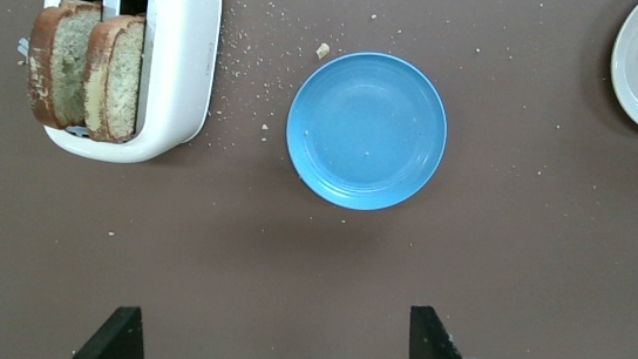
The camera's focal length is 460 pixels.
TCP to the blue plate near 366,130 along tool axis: 42.4 centimetres
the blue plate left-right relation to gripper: right
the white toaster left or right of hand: left
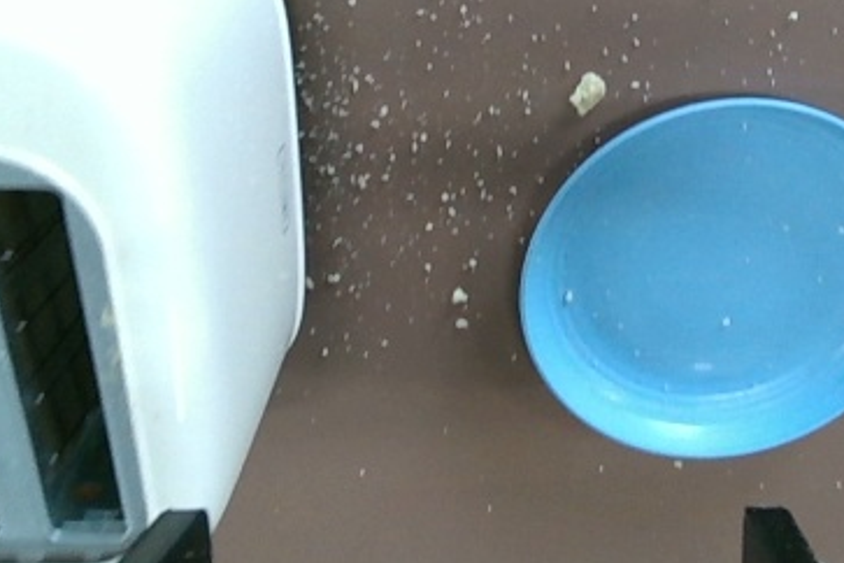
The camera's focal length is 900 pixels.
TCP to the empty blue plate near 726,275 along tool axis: 28.6 centimetres
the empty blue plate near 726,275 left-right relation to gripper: right
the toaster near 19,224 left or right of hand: left
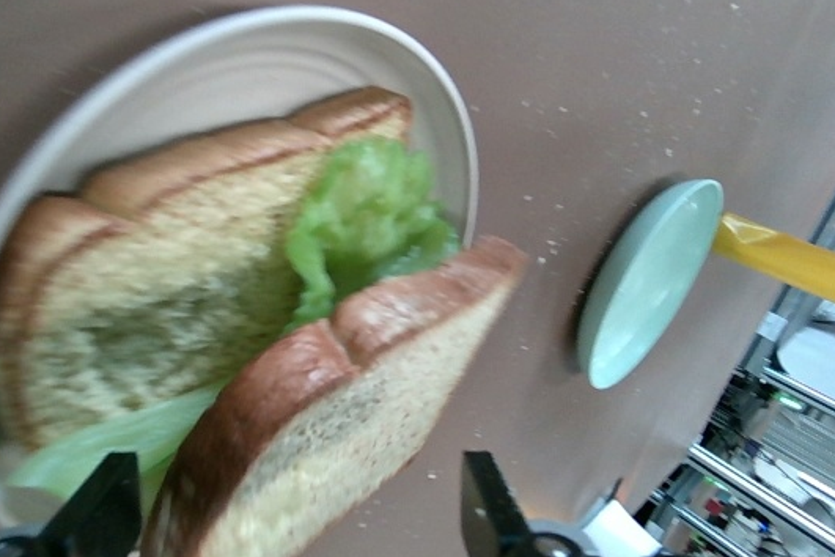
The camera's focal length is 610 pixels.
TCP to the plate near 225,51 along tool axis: 1.0 centimetres
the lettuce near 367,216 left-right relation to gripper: right
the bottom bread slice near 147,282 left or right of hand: left
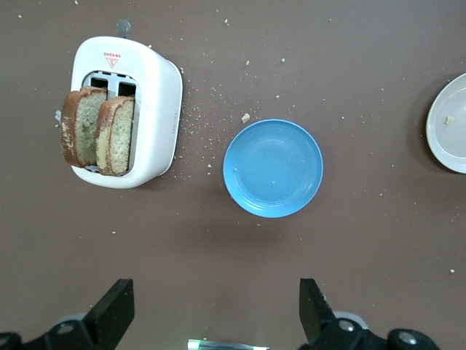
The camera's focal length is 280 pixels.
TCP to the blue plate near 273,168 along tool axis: 42.0 centimetres
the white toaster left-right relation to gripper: left
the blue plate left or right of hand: right
